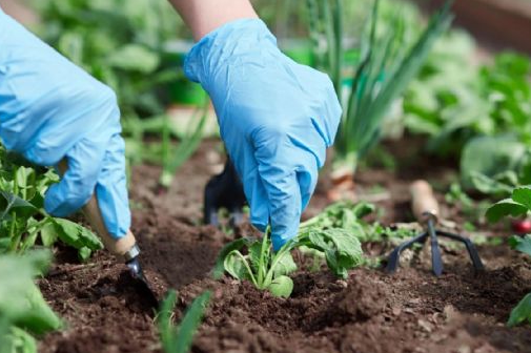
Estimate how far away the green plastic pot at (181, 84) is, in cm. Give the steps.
Edge pixels: (171, 40), (190, 105)
Actual size ≈ 31.3 cm
Size in the image = √((190 − 171)² + (105 − 40)²) = 68 px
Focal length ≈ 820 px
Depth = focal length × actual size ÷ size in the image = 820 × 31.3 ÷ 68 = 377.4 cm
